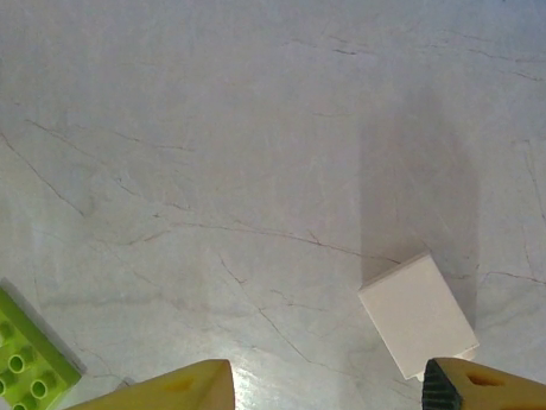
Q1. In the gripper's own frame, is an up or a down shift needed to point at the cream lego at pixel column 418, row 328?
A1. The gripper should go down.

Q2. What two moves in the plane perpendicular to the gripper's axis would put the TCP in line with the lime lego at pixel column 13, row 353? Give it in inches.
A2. The gripper should go 5.8 inches left and 3.4 inches down.

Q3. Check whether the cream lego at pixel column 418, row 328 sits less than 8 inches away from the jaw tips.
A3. Yes.

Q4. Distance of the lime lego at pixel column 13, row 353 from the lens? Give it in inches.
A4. It's about 8.6 inches away.

